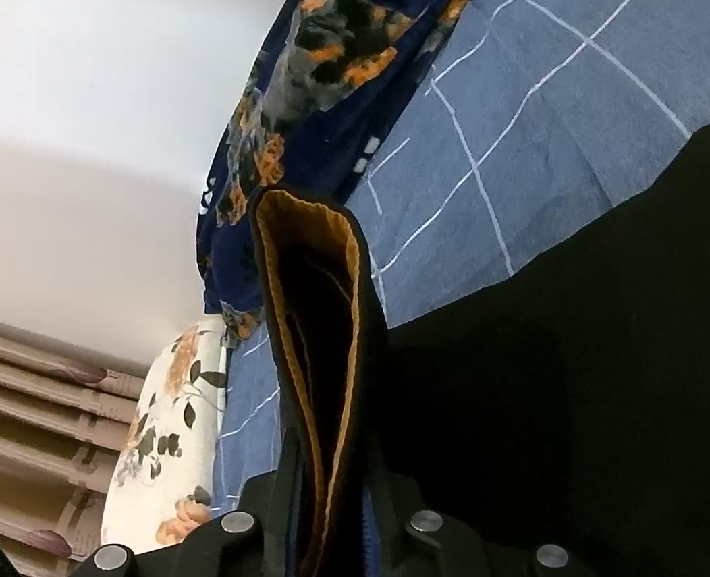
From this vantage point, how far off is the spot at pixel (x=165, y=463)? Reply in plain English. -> Looking through the camera, the spot at pixel (x=165, y=463) is about 74.1 cm away.
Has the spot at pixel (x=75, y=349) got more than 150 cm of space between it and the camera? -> no
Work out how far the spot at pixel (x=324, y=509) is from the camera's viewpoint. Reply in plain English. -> In camera coordinates, the spot at pixel (x=324, y=509) has a depth of 8.6 cm.
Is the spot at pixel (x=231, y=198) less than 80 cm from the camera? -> yes
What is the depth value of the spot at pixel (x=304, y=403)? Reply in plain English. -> The z-distance from the camera to the spot at pixel (x=304, y=403) is 10.1 cm.
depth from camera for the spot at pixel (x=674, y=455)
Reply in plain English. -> The camera sees the spot at pixel (x=674, y=455) at a depth of 9.8 cm.
